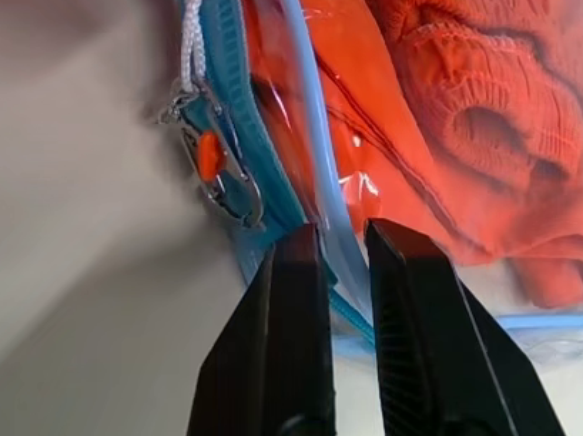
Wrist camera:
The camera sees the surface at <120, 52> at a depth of 122 millimeters.
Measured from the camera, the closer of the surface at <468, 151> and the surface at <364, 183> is the surface at <364, 183>.
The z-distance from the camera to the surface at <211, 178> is 110 millimeters.
